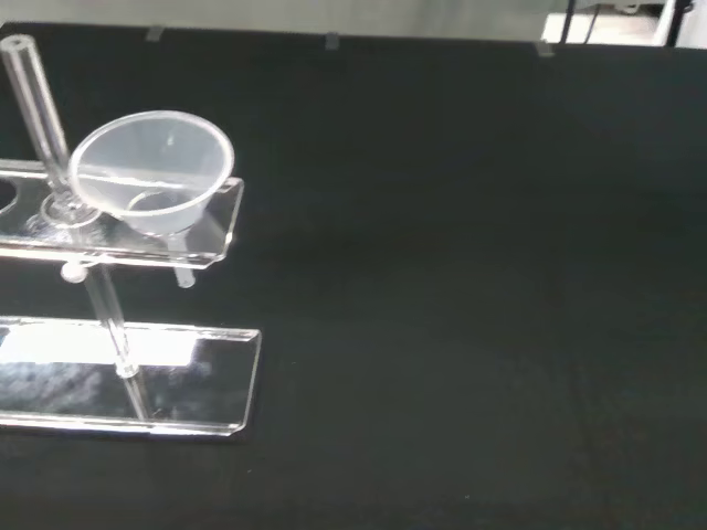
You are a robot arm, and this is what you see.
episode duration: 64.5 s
Query: As seen in the photo, which lies farther from the camera: the funnel at pixel column 154, row 171 or point column 310, row 478?
Result: Point column 310, row 478, I'd say.
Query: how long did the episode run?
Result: 64.5 s
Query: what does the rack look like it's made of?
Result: It looks like clear acrylic or a similar transparent plastic.
Query: Find the distance between the stand at pixel column 204, row 240 and the camera.
Result: The camera is 15.8 inches from the stand at pixel column 204, row 240.
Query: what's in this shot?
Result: A translucent funnel sits in a clear two-tier stand on a black surface, with the rest of the surface mostly empty.
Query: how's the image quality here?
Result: It's a bit soft, with bright glare on the lower shelf.
